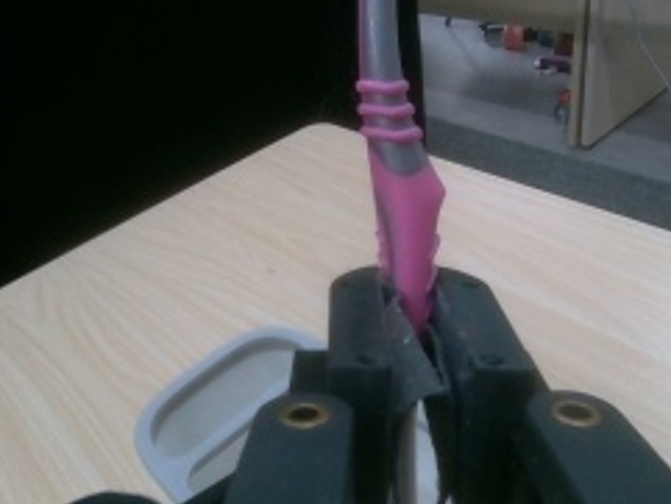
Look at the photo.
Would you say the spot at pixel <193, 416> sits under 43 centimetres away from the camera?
yes

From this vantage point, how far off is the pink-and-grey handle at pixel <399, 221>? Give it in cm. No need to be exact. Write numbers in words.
nine centimetres

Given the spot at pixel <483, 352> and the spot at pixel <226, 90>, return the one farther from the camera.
the spot at pixel <226, 90>

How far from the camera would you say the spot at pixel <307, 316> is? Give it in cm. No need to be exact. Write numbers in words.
forty-two centimetres

